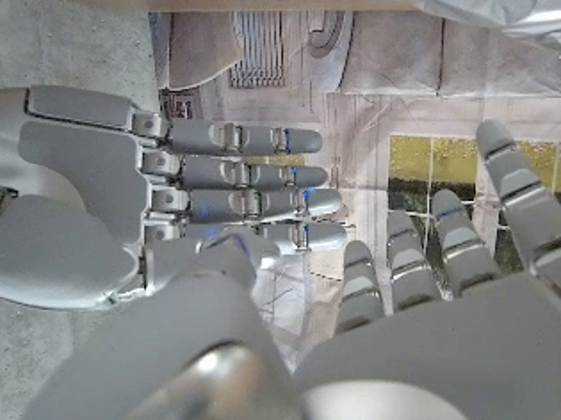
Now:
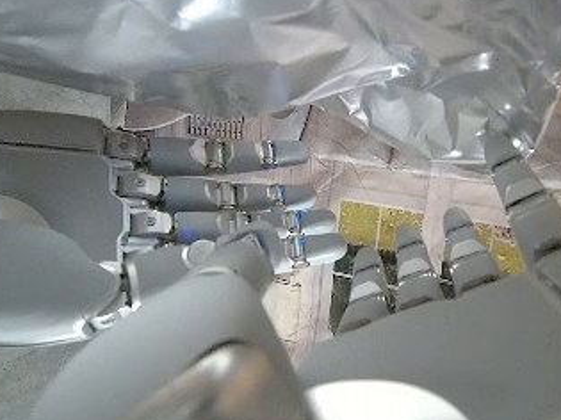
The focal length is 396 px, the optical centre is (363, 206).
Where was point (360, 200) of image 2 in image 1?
[410, 132]
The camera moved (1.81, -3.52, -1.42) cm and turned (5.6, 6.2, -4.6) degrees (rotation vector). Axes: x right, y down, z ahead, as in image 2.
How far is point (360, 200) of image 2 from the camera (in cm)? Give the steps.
In image 1: (410, 132)
Lens distortion: small, but non-square pixels can throw off triangulation
Depth by eye ≈ 70.3 cm
